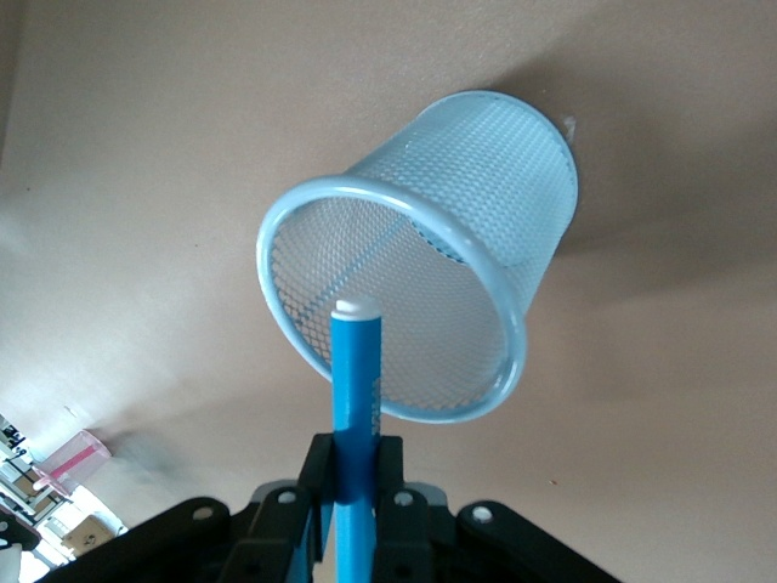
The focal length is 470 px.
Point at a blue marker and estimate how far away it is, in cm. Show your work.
Position in the image: (355, 316)
Edge pixels: (334, 440), (378, 440)
Apparent size = 378 - 334 = 44 px
Physical size ≈ 1.4 cm
Depth = focal length * physical size / apparent size = 470 * 1.4 / 44 = 15.0 cm
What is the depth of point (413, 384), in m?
0.17
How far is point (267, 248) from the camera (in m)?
0.15
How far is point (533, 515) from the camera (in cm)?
33.9
